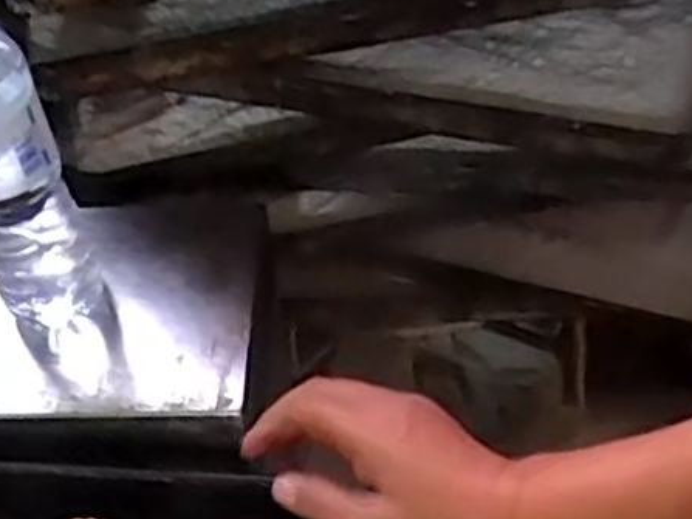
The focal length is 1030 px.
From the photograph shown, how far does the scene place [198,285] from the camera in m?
0.67

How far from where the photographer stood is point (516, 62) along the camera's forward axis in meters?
0.80

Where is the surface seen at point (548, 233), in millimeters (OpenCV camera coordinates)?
(176, -24, 914)

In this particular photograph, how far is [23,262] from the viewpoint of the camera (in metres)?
0.61

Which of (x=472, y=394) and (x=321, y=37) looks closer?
(x=321, y=37)

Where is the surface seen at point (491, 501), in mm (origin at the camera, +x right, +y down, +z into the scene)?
(68, 113, 491)

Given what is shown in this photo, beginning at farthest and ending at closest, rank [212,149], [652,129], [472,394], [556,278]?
[472,394]
[556,278]
[212,149]
[652,129]

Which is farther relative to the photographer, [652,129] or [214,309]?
[652,129]

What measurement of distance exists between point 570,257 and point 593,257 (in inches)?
0.78

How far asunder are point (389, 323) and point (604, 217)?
8.16 inches

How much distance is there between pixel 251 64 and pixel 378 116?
0.10m

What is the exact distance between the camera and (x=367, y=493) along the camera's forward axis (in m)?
0.50

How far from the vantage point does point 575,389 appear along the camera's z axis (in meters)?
1.21

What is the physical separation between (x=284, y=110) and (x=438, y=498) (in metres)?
0.41

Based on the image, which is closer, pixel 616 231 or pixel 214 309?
pixel 214 309

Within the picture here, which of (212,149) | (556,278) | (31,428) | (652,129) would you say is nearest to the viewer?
(31,428)

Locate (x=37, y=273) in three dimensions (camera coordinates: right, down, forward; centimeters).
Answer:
(-18.7, 0.8, 62.0)

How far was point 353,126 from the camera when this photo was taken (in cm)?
78.6

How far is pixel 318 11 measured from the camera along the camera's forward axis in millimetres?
797

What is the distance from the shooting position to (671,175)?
81.1 cm

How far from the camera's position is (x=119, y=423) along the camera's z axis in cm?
60.1

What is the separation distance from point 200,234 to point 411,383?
22.38 inches

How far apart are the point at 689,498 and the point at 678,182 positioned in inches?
16.09
